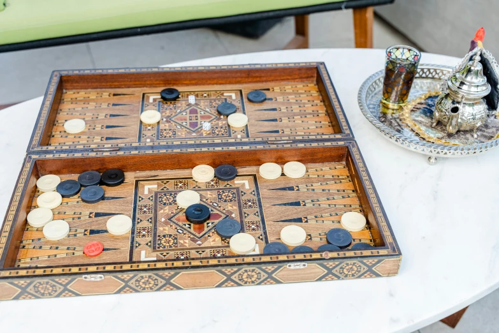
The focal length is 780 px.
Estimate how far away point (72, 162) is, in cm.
114.6
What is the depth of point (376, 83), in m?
1.297
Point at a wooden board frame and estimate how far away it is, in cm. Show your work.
Pixel: (183, 78)
Endpoints: (43, 106), (336, 93)
Size in pixels = sqrt((336 - 43)^2 + (106 - 93)^2) = 293 px
Physical size ≈ 49.8 cm
Distance from the camera = focal length * physical size / size in pixels = 780 * 49.8 / 293 = 132.6 cm
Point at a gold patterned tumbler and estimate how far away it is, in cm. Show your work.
Pixel: (399, 74)
Endpoints: (391, 108), (406, 46)
Size in pixels = sqrt((406 - 391)^2 + (108 - 46)^2) = 64 px
Physical size ≈ 10.2 cm
Distance from the camera = focal length * physical size / size in pixels = 780 * 10.2 / 64 = 124.3 cm
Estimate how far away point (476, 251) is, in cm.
105.5
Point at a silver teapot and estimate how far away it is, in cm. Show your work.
Pixel: (464, 99)
Endpoints: (451, 133), (480, 50)
Size in pixels = sqrt((480 - 451)^2 + (133 - 50)^2) = 88 px
Physical size ≈ 12.9 cm
Distance from the camera = focal length * physical size / size in pixels = 780 * 12.9 / 88 = 114.3 cm
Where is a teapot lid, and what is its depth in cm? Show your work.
Pixel: (470, 80)
Endpoints: (462, 94), (480, 50)
Size in pixels = sqrt((480 - 462)^2 + (94 - 50)^2) = 48 px
Physical size ≈ 6.9 cm
Distance from the camera = focal length * physical size / size in pixels = 780 * 6.9 / 48 = 112.1 cm
